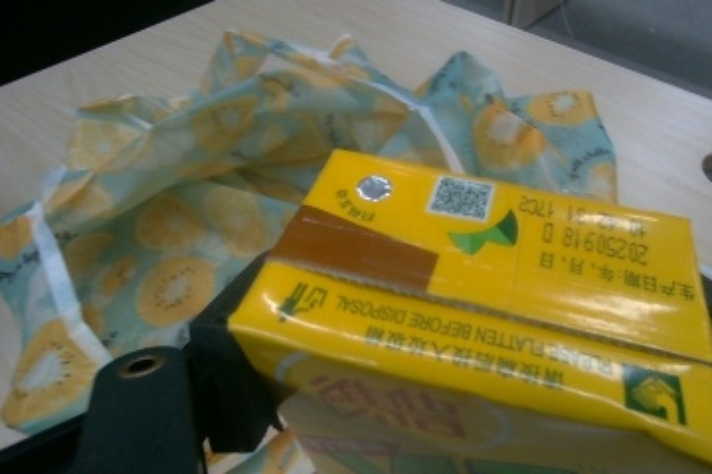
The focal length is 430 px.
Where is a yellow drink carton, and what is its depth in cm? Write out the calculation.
Position in the image: (469, 320)
Edge pixels: (234, 312), (707, 312)
Size in pixels = 707 - 234 = 473 px
Physical size ≈ 7.7 cm
Depth = focal length × physical size / size in pixels = 430 × 7.7 / 473 = 7.0 cm
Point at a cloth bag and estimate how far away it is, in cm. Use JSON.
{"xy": [171, 200], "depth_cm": 28.4}
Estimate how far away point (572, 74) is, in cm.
39.6
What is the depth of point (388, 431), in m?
0.079
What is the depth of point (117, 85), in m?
0.391
